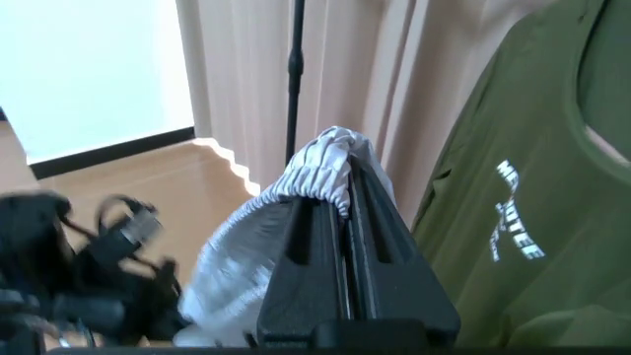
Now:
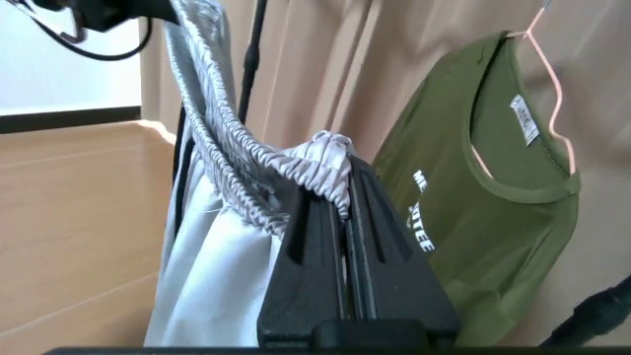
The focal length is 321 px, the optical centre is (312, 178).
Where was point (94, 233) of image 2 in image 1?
[164, 253]
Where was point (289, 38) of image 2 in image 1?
[332, 34]
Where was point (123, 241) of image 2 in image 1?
[191, 258]
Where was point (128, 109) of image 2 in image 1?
[182, 131]
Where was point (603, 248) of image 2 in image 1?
out of view
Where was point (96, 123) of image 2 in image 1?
[155, 148]
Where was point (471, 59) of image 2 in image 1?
[565, 17]
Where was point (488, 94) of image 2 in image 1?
[600, 55]
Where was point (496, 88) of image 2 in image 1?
[613, 45]
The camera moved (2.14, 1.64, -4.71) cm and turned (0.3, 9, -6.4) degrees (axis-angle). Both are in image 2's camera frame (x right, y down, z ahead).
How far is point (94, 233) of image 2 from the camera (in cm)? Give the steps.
Match in image 1: (164, 253)
Lens distortion: small
With the camera's turn undone = (164, 253) rotated by (-0.3, -9, 6.4) degrees = (89, 240)
Parallax in y = 240 - 233 = 7 px, too small to triangulate
Depth by eye ≈ 116.3 cm
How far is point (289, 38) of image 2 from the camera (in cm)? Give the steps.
Match in image 1: (332, 34)
Lens distortion: small
With the camera's turn undone = (332, 34) rotated by (-0.3, -9, 6.4) degrees = (297, 37)
Parallax in x = 297 - 289 = 8 px, too small to triangulate
Depth by eye ≈ 71.3 cm
